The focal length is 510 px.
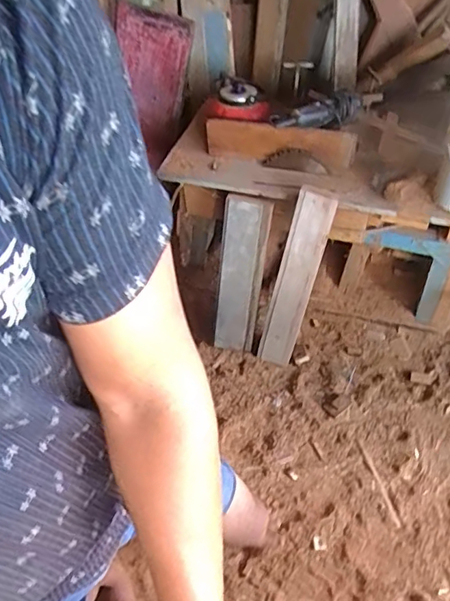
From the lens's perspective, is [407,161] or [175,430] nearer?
[175,430]

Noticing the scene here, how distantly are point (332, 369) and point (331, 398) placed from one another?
12.1 cm

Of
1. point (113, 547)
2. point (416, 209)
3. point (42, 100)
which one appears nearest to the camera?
point (42, 100)

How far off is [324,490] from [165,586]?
1.117 metres

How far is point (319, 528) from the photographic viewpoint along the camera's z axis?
1.359 metres

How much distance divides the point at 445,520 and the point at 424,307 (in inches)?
26.74

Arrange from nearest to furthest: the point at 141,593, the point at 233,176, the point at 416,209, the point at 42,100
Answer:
the point at 42,100 < the point at 141,593 < the point at 416,209 < the point at 233,176

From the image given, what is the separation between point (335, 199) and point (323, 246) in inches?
5.56

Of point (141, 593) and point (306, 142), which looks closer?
point (141, 593)

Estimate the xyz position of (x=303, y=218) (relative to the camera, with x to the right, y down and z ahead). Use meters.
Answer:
(0.220, -0.230, 1.428)

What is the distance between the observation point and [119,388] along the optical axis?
34.8 centimetres

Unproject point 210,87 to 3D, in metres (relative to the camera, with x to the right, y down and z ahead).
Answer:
(-0.048, -0.703, 1.710)

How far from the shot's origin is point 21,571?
37.6cm

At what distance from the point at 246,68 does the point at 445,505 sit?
1734 millimetres

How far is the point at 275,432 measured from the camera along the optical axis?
1.541 metres

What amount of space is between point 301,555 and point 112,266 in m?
1.276

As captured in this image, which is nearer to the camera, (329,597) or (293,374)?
(329,597)

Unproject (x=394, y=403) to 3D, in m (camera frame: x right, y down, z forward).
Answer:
(0.534, 0.325, 1.581)

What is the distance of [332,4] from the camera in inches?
72.10

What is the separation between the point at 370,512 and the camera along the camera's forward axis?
1388 millimetres

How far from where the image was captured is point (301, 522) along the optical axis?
136.8 centimetres

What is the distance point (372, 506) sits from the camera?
139.5cm

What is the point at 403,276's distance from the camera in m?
1.742
